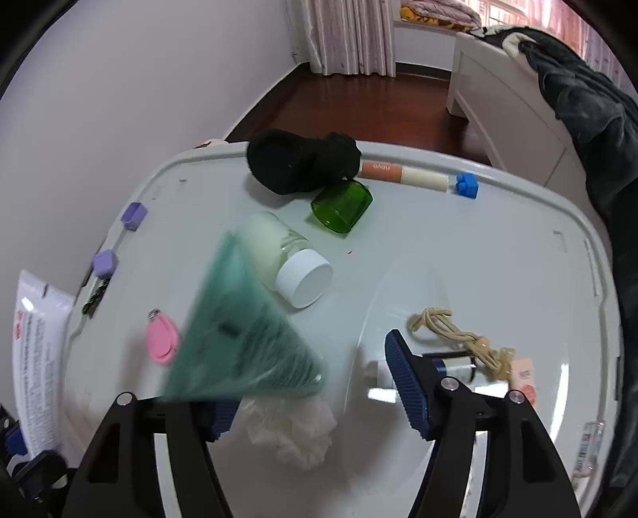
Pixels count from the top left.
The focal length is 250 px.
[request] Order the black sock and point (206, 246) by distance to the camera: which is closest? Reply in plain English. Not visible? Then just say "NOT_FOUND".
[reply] Should be the black sock.
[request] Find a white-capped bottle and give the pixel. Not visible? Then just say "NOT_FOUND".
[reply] (278, 255)
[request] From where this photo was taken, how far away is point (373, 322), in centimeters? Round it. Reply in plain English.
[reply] About 16 centimeters.
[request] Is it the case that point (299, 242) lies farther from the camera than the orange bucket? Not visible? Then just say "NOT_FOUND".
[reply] NOT_FOUND
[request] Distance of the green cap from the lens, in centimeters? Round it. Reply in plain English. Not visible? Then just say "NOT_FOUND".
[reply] Maybe 18 centimeters.
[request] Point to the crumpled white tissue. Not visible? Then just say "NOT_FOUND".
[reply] (295, 434)
